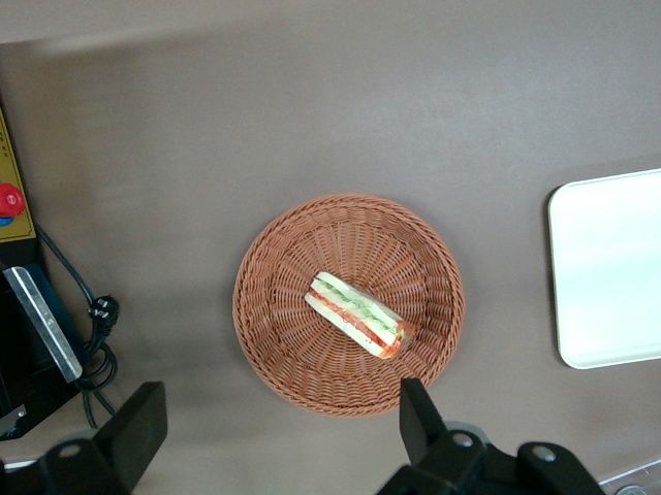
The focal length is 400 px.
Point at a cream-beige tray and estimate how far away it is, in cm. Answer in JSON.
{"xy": [609, 268], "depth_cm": 55.3}
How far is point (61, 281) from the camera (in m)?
0.564
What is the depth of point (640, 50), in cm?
51.5
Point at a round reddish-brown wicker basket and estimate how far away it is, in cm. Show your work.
Position in the image: (284, 330)
Edges: (252, 366), (443, 242)
Span in the image = sqrt((443 - 252)^2 + (366 - 242)^2) = 228 px
True span ≈ 29.2 cm
Distance from the camera = focal length * true span / span in the image = 400 * 29.2 / 228 = 51.2 cm
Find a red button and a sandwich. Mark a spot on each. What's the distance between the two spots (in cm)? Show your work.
Red button: pixel (8, 201), depth ≈ 49.4 cm
Sandwich: pixel (358, 315), depth ≈ 46.8 cm
Offset in the image plane ≈ 45.3 cm
Depth offset = 49.4 - 46.8 = 2.6 cm
Distance = sqrt(offset in the image plane^2 + depth offset^2) = sqrt(45.3^2 + 2.6^2) = 45.4 cm
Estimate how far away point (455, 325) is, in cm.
51.4
